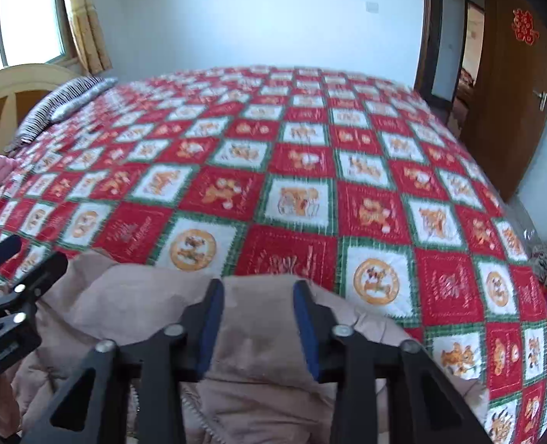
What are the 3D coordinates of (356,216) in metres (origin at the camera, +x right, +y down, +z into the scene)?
(0.099, -0.006, 0.268)

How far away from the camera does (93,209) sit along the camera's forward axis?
0.28 m

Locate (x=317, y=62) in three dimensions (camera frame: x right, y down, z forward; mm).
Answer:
(364, -1228, 1491)

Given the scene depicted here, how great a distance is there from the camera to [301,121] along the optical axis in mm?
445

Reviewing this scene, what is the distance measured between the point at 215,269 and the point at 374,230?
18.1 centimetres

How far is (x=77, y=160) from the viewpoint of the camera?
402 mm

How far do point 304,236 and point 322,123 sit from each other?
0.957 feet

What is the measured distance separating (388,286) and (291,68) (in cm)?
96.2

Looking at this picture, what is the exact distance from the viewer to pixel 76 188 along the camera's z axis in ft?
1.09

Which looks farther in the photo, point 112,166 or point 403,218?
point 112,166

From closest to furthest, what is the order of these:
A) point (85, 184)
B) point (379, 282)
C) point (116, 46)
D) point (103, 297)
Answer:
point (103, 297) → point (379, 282) → point (85, 184) → point (116, 46)

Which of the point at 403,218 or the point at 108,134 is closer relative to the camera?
the point at 403,218

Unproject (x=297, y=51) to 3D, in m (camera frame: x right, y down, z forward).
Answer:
(0.208, -1.297, 1.446)

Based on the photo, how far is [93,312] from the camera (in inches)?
5.37

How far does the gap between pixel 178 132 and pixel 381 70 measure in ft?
5.87

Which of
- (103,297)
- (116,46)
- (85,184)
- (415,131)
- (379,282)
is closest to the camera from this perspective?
(103,297)

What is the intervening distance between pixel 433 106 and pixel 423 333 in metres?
3.95

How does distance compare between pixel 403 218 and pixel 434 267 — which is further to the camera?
pixel 403 218

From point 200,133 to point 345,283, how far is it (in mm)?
370

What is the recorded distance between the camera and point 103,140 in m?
0.45

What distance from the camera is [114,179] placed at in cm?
32.4

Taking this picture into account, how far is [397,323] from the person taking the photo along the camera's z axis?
0.601ft

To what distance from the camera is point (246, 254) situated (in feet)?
0.78
